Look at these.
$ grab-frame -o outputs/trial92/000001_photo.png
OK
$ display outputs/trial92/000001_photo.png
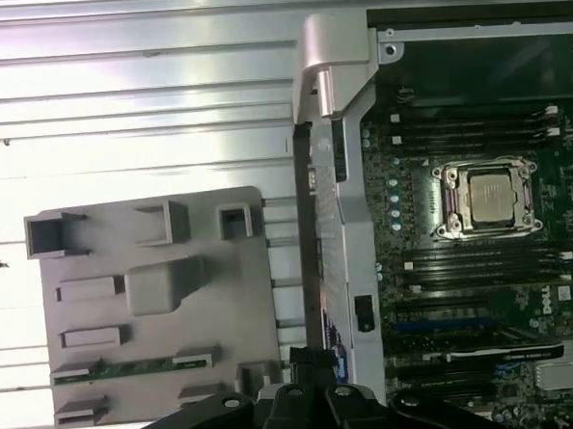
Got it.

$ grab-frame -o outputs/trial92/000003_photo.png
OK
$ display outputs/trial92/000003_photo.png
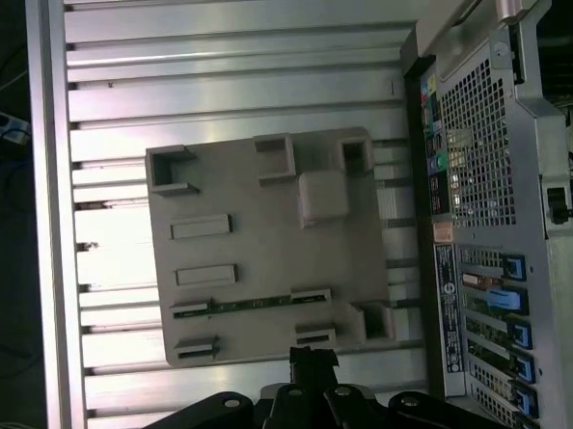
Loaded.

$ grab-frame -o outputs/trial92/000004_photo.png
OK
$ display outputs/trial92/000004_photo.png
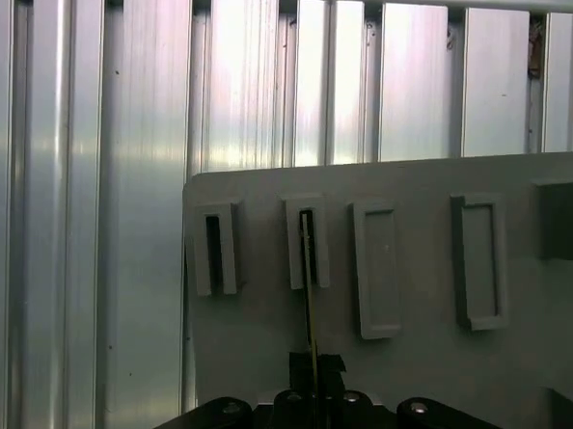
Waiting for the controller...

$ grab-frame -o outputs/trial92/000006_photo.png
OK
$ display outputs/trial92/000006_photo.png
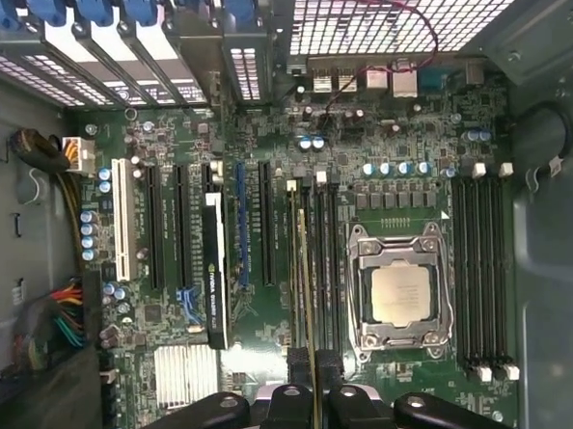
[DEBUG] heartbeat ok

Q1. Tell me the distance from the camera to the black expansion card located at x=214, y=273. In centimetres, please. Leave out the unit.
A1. 21.3

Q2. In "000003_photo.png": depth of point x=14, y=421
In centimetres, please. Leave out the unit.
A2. 115.4

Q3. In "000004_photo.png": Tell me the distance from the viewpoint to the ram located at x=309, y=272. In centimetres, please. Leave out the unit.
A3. 15.8

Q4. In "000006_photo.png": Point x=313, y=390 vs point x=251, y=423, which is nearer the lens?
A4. point x=251, y=423

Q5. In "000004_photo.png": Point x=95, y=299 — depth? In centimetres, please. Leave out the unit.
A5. 17.5

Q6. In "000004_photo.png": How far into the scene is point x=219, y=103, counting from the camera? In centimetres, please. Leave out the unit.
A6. 17.7

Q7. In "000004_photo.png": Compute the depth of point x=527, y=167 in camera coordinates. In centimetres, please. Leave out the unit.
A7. 17.3

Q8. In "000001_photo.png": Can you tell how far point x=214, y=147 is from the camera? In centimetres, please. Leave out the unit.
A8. 37.8

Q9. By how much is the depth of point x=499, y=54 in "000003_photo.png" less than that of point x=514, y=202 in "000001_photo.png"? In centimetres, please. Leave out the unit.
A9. 13.0

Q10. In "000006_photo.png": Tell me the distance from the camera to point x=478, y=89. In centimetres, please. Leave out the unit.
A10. 28.9

